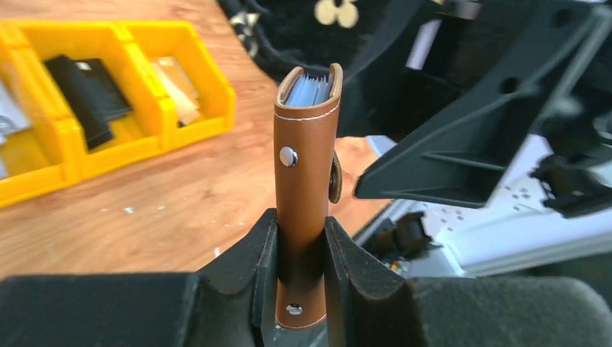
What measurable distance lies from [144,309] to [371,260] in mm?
69

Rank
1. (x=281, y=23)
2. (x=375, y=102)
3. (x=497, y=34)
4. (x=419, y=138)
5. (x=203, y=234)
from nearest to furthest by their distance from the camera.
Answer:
(x=419, y=138) < (x=497, y=34) < (x=375, y=102) < (x=203, y=234) < (x=281, y=23)

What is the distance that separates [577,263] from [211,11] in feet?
9.336

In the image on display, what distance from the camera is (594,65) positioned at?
195 millimetres

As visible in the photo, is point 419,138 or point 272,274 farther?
point 419,138

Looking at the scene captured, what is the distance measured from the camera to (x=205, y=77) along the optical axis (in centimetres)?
53.5

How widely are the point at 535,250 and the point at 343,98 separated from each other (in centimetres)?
85.8

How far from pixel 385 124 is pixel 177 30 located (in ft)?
1.405

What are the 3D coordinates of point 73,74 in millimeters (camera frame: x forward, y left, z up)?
(410, 294, 124)

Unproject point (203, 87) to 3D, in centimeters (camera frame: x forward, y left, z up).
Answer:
(54.4, 17.0, 14.2)

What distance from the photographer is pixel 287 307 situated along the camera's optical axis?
0.435 feet

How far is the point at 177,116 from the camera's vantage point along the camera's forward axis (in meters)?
0.507

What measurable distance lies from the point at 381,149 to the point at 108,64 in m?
0.696

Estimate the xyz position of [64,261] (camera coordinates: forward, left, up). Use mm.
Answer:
(356, 267, -97)

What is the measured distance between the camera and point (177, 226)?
454 millimetres

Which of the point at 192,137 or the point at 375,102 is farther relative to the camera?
the point at 192,137

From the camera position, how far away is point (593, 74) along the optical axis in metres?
0.199

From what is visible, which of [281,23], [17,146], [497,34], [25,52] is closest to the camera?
[497,34]

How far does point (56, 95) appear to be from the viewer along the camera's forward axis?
13.67 inches

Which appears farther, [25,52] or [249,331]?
[25,52]

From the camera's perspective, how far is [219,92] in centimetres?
52.9

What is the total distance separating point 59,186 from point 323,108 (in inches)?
14.99

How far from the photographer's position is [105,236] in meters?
0.392
